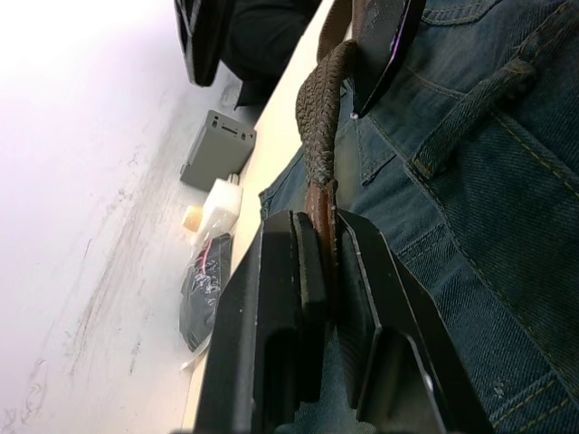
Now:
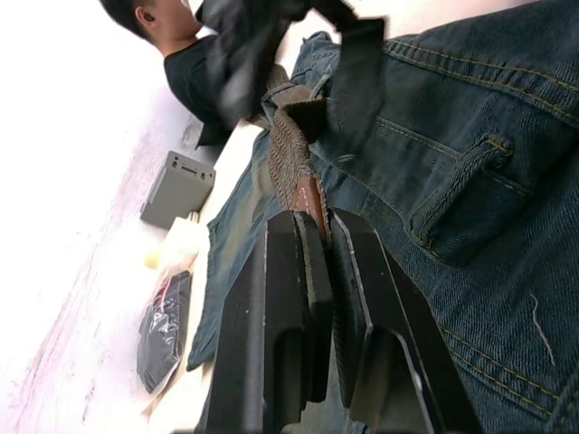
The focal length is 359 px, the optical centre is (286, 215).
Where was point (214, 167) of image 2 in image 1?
[255, 128]
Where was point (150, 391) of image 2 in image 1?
[193, 349]
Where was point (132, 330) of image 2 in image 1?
[174, 290]
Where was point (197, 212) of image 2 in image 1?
[237, 175]
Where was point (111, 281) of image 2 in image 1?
[153, 241]
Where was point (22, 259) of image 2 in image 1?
[69, 218]
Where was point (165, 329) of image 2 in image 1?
[207, 290]
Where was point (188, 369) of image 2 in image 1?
hidden
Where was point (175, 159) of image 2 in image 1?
[215, 119]
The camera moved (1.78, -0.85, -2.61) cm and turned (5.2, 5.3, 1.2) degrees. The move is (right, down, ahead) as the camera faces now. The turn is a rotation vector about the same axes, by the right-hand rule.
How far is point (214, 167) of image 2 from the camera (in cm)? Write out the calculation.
Match in image 1: (255, 128)
Lens distortion: small
With the camera's turn undone = (255, 128) rotated by (-5.2, -5.3, -1.2) degrees = (221, 162)
Disparity in x = 221 - 214 = 7 px, too small to triangulate
Estimated depth ≈ 82.1 cm
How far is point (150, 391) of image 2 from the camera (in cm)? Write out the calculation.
Match in image 1: (193, 349)
Lens distortion: small
With the camera's turn undone = (193, 349) rotated by (-5.2, -5.3, -1.2) degrees = (155, 395)
Disparity in x = 155 - 150 = 5 px, too small to triangulate
Estimated depth ≈ 55.0 cm
